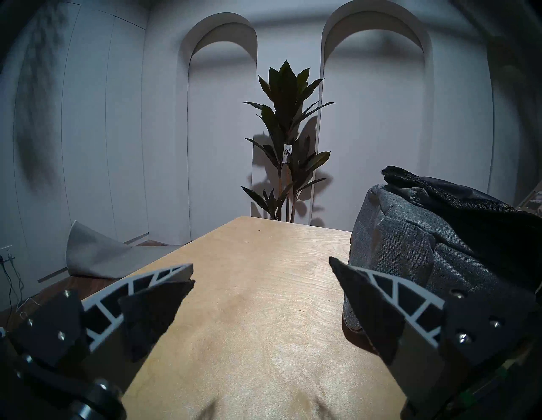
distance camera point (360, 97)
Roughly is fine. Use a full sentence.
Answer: From the lens, point (360, 97) is about 1.5 m away.
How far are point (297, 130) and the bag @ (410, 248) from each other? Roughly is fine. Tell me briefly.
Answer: Straight-line distance, point (297, 130) to the bag @ (410, 248): 1.5 m.
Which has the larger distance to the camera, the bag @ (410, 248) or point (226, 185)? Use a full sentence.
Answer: Of the bag @ (410, 248) and point (226, 185), the one farther from the camera is point (226, 185).
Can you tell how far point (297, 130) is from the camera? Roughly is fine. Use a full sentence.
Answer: From the viewpoint of this photo, point (297, 130) is 1.5 m away.
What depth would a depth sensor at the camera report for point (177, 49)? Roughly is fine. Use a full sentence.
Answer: The photo places point (177, 49) at a depth of 1.6 m.
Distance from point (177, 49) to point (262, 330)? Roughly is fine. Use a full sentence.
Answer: The distance of point (262, 330) from point (177, 49) is about 2.3 m.
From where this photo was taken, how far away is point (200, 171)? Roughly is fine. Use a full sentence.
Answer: The depth at point (200, 171) is 2.1 m.
